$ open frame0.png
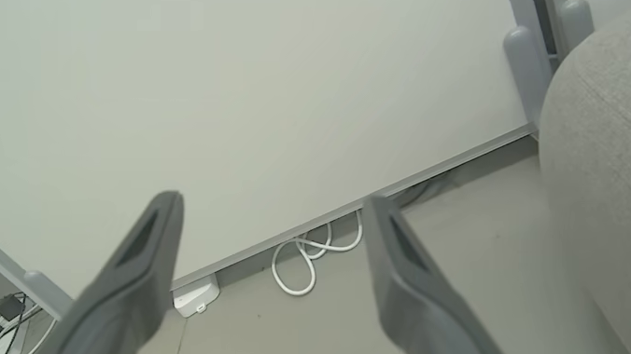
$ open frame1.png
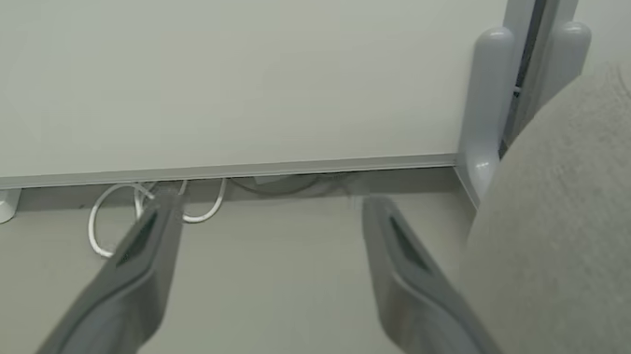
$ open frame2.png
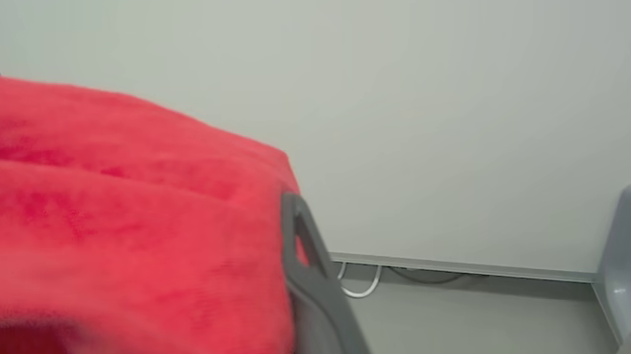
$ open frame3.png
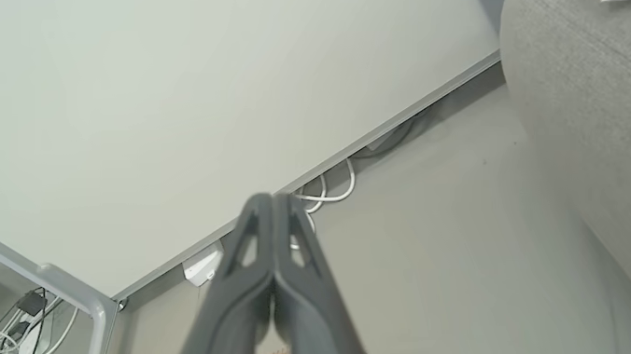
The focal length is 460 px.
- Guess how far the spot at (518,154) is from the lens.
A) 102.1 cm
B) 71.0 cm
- B
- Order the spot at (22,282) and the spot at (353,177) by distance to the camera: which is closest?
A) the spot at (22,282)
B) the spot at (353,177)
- B
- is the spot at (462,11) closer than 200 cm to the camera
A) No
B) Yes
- B
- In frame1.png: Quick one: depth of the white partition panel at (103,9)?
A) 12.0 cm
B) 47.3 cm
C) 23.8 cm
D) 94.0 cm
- B
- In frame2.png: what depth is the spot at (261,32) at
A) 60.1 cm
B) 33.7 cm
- A
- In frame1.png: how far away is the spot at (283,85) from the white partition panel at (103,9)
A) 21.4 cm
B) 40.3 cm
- A
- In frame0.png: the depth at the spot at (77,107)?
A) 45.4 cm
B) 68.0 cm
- B
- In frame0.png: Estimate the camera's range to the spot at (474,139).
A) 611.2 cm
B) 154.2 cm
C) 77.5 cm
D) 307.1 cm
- C
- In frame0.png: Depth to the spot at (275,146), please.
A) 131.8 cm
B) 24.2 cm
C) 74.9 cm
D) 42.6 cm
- C
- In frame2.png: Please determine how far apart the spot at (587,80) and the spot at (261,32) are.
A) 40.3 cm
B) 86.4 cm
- A
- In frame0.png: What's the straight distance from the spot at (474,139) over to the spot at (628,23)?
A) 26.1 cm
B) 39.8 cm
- B
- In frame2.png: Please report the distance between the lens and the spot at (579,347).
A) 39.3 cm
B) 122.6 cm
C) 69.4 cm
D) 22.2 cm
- C
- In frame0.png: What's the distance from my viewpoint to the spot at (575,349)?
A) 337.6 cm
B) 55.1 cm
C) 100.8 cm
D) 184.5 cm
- B
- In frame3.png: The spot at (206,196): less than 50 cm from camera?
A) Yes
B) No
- B
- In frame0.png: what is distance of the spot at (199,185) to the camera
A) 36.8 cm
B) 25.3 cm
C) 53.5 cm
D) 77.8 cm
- D
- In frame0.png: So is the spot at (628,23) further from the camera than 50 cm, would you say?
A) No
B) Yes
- A
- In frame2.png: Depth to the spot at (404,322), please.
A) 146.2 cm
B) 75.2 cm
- B
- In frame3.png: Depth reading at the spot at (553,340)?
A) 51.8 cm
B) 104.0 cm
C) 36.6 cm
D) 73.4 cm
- A
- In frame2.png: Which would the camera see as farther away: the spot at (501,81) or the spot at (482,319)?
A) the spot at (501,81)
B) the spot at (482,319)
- B
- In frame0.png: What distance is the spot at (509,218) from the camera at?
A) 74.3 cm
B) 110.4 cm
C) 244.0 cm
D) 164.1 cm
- A
